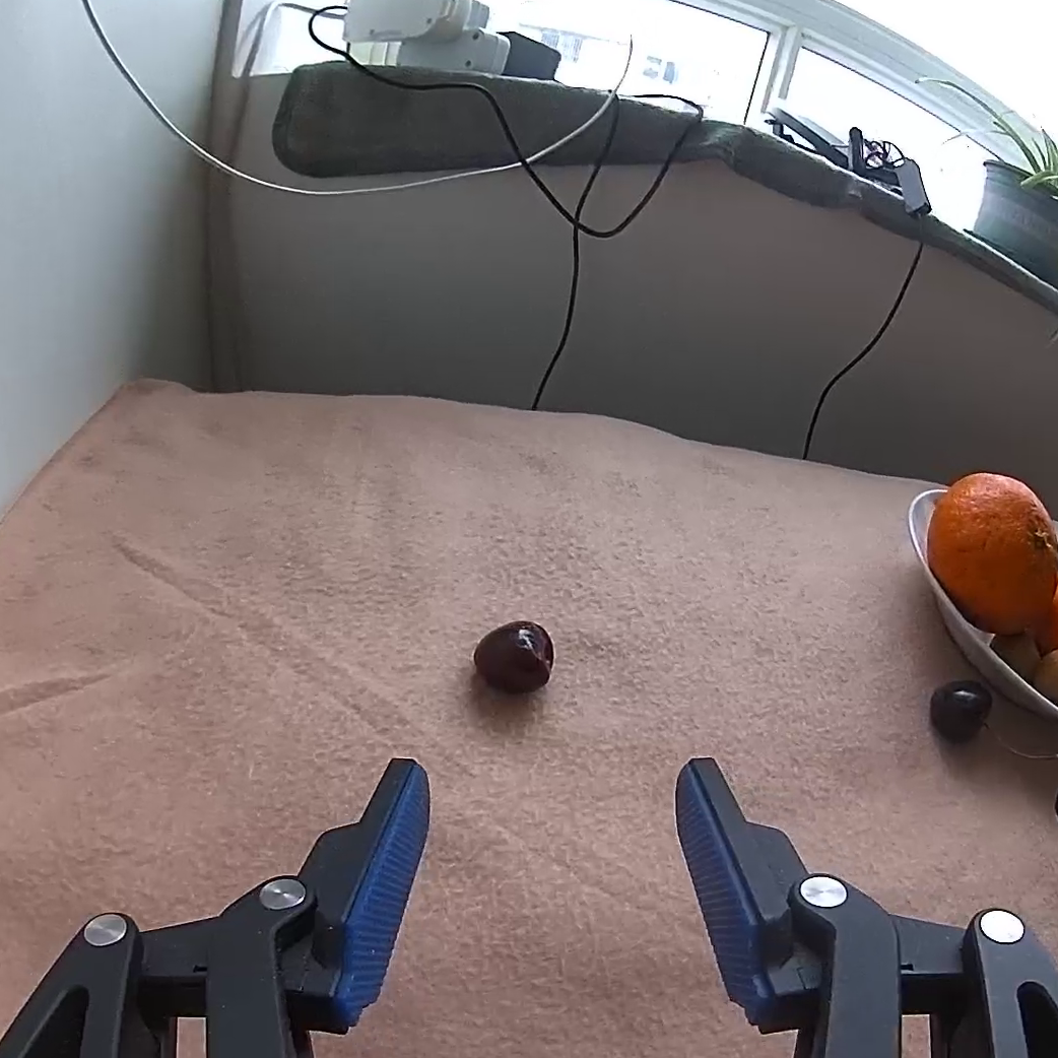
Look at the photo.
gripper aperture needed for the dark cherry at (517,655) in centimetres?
around 2.4 cm

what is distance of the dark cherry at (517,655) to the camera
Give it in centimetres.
around 18.6 cm

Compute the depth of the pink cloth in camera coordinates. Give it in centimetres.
around 19.3 cm

